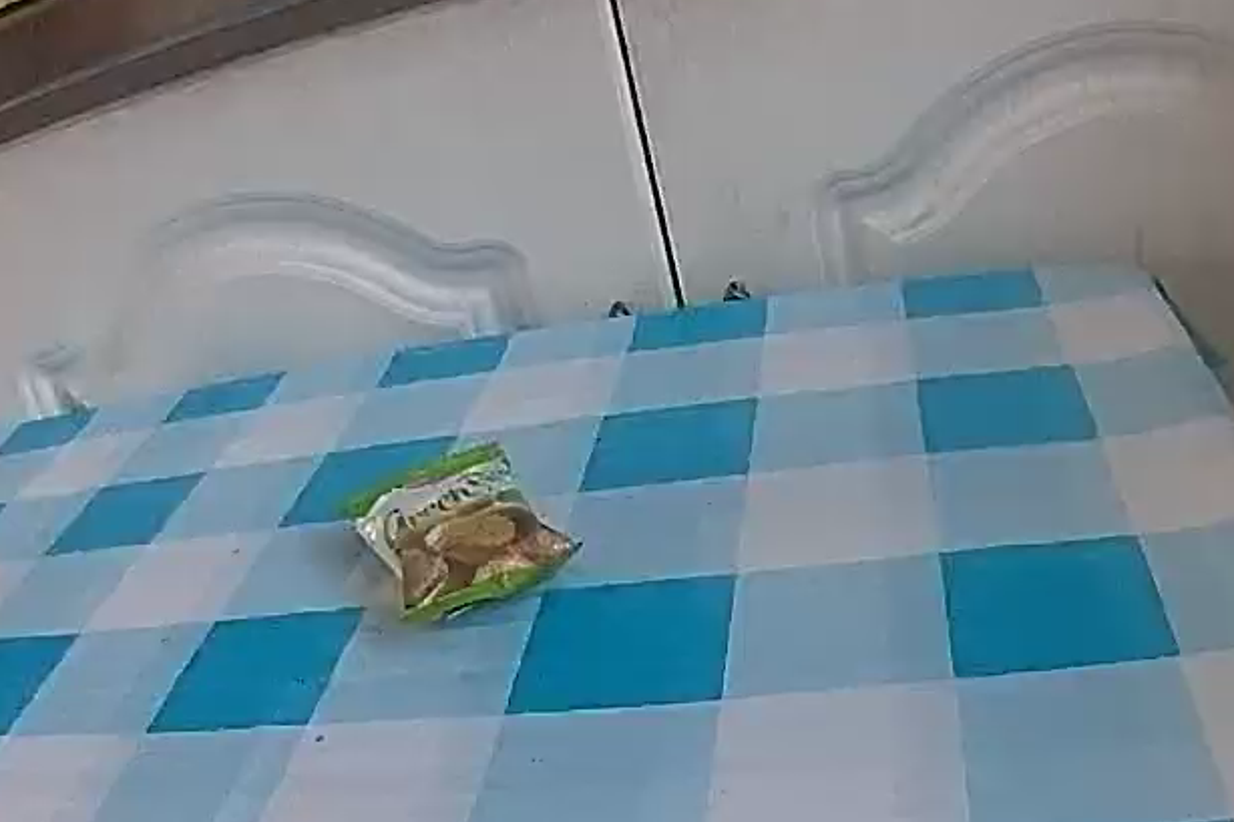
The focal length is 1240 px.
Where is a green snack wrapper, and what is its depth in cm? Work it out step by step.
Location: (457, 525)
Edges: (391, 571), (525, 497)
Size in the image = sqrt((525 - 391)^2 + (571 - 497)^2) = 153 px
Physical size: about 4.6 cm
Depth = focal length * physical size / size in the image = 1240 * 4.6 / 153 = 37.3 cm
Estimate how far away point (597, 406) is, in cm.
46.1
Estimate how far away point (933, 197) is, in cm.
51.4
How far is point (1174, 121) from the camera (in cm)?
48.8
